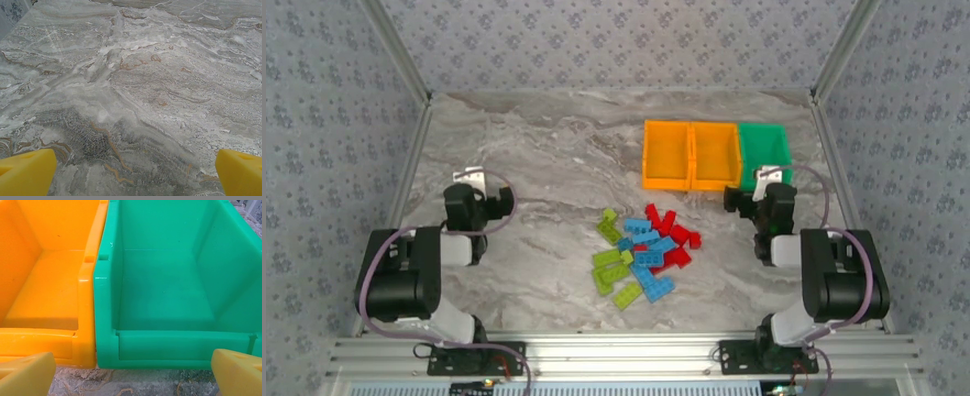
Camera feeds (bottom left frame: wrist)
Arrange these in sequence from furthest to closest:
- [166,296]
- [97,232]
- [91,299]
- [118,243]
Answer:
[166,296], [118,243], [97,232], [91,299]

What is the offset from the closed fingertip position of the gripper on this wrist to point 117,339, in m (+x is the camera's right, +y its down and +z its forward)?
(-0.010, -0.007, 0.014)

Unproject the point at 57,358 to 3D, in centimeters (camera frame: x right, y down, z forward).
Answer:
(-5.3, 4.4, 11.4)

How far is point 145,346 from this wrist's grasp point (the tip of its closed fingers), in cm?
1.8

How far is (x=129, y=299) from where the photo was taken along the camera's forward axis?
0.180 m

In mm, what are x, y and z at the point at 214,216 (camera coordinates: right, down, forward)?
(88, -86, 167)

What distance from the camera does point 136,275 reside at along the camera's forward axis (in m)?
0.202

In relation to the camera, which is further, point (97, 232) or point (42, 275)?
point (42, 275)

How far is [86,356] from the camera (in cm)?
11.1

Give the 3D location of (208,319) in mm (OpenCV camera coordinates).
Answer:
(80, 22, 164)

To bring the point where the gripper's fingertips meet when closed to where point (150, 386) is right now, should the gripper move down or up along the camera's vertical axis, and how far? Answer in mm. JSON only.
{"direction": "down", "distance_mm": 37}

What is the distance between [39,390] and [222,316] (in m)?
0.154

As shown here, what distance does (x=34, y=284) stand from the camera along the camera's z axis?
0.640 feet

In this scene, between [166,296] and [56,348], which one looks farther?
[166,296]

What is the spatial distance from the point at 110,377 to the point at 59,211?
0.194 meters

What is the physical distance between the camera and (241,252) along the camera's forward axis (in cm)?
12.7

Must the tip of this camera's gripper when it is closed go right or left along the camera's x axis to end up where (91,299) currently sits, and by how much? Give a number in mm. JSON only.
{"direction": "left", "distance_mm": 26}

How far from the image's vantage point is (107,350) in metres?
0.109

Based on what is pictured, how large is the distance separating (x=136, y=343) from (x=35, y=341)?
71 millimetres

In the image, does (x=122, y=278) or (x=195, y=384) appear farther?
(x=122, y=278)

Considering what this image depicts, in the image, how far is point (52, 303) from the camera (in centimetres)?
17.8

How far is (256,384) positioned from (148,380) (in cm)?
8.7

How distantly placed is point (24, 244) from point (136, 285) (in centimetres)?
14.5

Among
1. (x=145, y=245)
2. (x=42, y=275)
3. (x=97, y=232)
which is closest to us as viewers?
(x=97, y=232)

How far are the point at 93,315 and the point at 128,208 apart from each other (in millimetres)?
143

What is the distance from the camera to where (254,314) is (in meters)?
0.113

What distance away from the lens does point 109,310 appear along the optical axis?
0.101 metres
